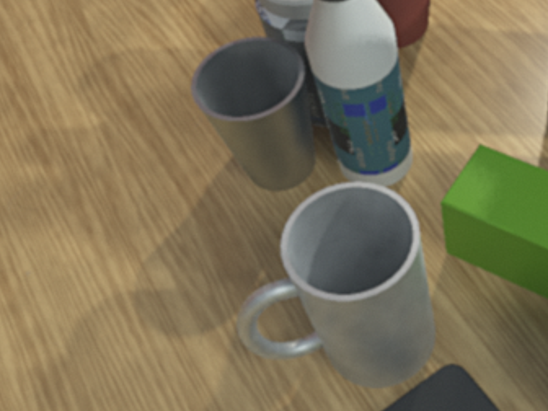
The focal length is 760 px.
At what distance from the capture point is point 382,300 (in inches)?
13.98

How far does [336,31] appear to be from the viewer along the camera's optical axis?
41.9cm

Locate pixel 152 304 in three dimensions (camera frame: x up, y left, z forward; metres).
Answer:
(-0.063, 0.075, 0.511)

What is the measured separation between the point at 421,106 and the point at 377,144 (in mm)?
88

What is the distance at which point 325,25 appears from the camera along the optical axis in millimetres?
420

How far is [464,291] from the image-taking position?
1.507ft

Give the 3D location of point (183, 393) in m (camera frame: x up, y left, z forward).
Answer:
(-0.112, 0.052, 0.469)

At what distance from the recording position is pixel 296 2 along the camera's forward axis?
0.469m

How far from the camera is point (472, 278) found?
0.463 metres

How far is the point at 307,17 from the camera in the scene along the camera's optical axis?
47.6 cm

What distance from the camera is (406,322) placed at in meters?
0.384

